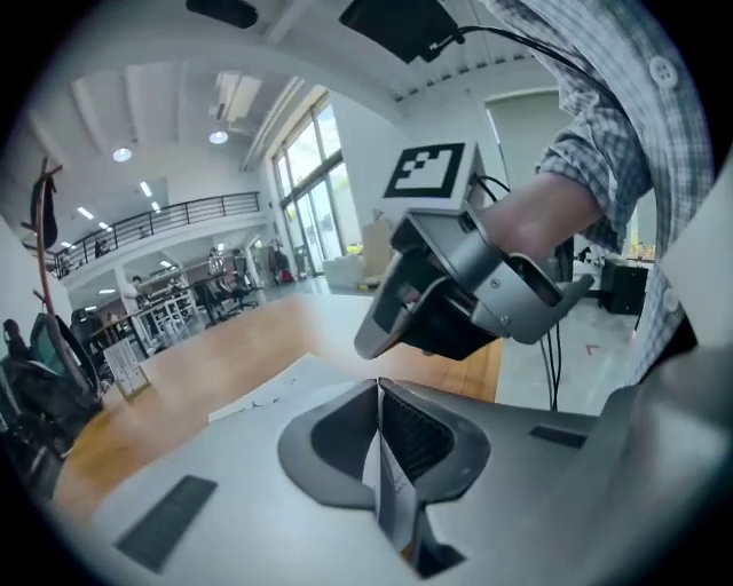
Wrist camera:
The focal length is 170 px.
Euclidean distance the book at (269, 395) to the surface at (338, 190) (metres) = 3.89
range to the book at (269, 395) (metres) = 0.21
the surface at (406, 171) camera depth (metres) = 0.12
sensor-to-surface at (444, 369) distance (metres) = 0.21
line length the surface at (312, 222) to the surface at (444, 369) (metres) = 4.51
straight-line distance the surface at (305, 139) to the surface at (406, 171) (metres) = 4.98
